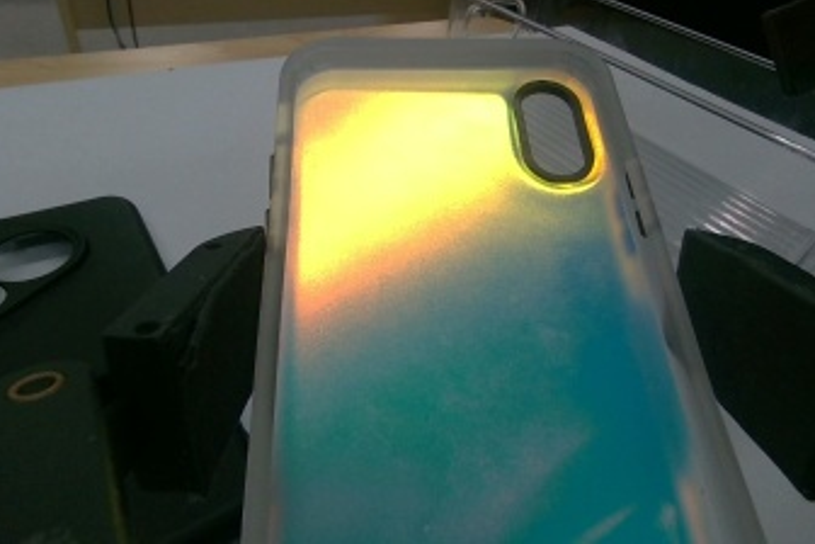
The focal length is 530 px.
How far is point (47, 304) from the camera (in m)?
0.18
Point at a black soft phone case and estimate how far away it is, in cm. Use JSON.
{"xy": [47, 321], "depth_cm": 17.7}
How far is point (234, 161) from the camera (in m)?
0.28
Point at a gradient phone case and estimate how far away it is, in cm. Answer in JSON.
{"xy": [486, 411], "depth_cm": 7.6}
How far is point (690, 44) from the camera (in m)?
0.31
